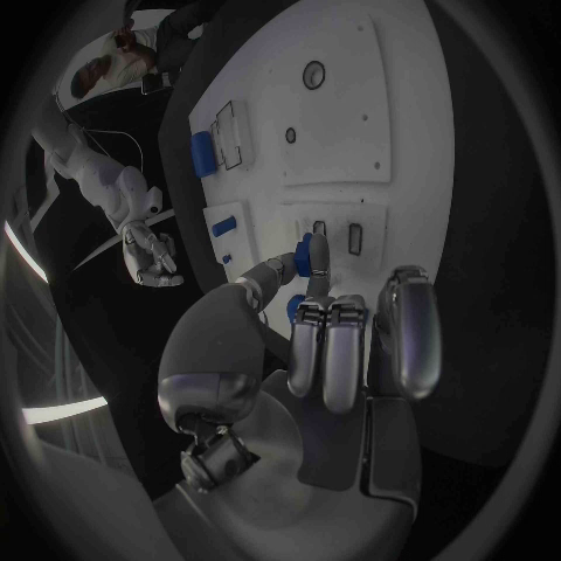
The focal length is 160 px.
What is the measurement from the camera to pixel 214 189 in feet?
0.868

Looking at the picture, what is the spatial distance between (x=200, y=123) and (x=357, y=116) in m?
0.274

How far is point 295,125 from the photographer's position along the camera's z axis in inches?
4.72

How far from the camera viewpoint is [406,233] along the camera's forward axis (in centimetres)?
10.5

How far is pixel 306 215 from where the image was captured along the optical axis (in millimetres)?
155

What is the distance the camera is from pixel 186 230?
498 millimetres

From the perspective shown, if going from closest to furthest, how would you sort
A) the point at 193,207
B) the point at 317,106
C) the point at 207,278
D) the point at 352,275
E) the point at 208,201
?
the point at 317,106 < the point at 352,275 < the point at 208,201 < the point at 193,207 < the point at 207,278

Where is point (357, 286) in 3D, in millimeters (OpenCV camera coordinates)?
(79, 5, 158)

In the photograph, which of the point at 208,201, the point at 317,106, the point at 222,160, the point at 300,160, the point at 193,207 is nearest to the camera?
the point at 317,106

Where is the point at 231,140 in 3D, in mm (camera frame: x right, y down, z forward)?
(-63, -140, 163)

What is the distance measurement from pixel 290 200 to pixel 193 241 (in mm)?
446

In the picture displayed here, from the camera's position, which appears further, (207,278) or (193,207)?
(207,278)

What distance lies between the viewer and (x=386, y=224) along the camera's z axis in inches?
4.51

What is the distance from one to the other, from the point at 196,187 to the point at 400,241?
404 mm

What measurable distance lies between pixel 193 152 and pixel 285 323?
287 mm

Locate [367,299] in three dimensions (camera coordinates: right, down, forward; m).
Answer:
(0.090, 0.016, 0.155)

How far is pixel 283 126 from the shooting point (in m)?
0.127

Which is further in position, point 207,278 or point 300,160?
point 207,278

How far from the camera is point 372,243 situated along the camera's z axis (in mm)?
122

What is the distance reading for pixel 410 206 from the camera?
95 mm

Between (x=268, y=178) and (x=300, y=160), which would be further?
(x=268, y=178)

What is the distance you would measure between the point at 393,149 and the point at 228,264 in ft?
0.995

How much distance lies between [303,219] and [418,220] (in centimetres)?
10.9
